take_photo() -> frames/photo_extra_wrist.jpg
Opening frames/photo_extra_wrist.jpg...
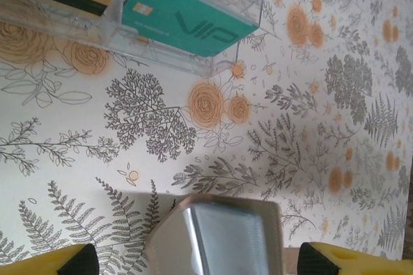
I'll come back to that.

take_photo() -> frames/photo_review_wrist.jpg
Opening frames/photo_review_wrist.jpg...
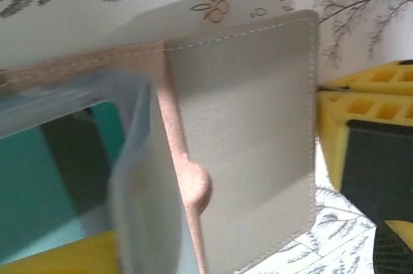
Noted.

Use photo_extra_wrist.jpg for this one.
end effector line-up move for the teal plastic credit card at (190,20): Left: 0 cm, up: 7 cm.
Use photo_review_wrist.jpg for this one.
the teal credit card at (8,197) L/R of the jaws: Left.
